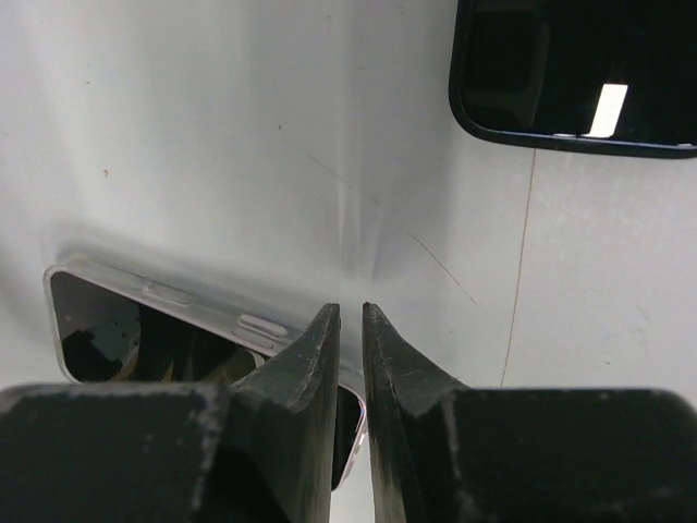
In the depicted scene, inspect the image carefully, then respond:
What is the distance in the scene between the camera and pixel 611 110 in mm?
115

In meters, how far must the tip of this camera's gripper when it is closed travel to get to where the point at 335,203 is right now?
0.036

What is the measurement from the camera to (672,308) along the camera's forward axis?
0.458ft

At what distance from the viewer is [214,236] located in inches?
6.78

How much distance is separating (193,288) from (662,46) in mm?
177

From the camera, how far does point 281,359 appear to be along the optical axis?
9.5 cm

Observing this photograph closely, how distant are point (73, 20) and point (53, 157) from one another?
5.5 centimetres

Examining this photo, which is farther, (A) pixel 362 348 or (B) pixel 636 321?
(A) pixel 362 348

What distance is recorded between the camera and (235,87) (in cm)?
14.5

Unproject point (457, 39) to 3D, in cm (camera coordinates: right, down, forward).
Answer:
(3.0, -5.9, 11.8)

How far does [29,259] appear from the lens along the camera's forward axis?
20.3 centimetres

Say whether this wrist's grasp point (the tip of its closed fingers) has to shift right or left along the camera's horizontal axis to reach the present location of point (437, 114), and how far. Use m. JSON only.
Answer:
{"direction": "right", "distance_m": 0.028}

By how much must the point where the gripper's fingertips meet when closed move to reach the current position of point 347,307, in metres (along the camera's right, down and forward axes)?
(0.001, 0.004, 0.021)

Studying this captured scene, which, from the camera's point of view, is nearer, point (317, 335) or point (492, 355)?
point (317, 335)

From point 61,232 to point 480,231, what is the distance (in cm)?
17.7

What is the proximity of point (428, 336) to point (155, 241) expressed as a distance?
0.388ft

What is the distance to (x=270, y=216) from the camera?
0.162 metres

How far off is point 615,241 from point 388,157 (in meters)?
0.077

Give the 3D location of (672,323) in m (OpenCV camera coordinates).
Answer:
(0.107, 0.023, 0.141)

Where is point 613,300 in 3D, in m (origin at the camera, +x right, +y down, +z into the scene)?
(0.089, 0.015, 0.143)

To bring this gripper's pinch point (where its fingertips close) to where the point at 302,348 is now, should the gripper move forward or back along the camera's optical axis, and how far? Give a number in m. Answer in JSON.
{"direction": "back", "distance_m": 0.048}

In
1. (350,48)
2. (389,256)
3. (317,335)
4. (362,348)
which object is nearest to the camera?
(317,335)

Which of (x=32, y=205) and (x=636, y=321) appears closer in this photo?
(x=636, y=321)

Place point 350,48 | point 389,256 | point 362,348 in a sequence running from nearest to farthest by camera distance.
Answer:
1. point 350,48
2. point 389,256
3. point 362,348

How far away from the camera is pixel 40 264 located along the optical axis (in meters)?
0.202

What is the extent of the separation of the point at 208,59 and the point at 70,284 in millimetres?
114

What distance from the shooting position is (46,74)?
16.0 centimetres
